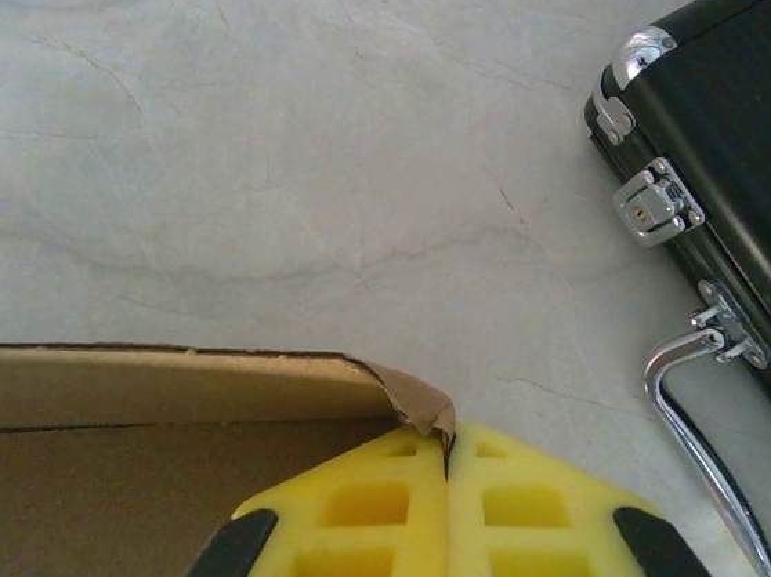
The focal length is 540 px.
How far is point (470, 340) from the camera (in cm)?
21.5
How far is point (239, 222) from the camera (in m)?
0.224
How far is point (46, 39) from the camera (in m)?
0.239
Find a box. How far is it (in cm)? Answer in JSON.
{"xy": [133, 446], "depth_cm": 18.9}
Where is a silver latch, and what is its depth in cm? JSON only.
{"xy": [655, 204], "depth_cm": 18.7}
